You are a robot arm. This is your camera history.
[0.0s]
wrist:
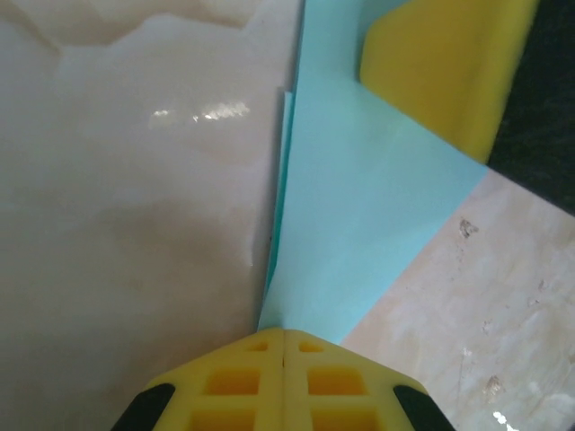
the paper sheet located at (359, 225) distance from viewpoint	0.100 meters
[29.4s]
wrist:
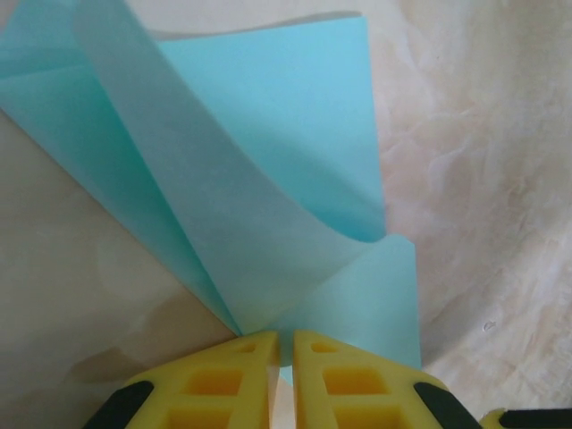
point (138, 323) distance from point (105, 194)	0.027 meters
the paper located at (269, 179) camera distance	0.080 meters
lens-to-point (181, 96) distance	0.064 meters
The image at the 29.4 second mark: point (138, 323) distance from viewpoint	0.072 meters
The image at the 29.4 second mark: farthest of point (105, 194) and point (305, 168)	point (305, 168)
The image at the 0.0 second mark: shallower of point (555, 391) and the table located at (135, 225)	the table located at (135, 225)
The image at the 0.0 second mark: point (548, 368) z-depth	0.202 meters
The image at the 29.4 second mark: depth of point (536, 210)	0.176 meters
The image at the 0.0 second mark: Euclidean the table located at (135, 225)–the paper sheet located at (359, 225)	0.059 meters
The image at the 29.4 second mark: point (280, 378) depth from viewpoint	0.098 meters
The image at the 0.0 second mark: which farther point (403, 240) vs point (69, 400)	point (403, 240)
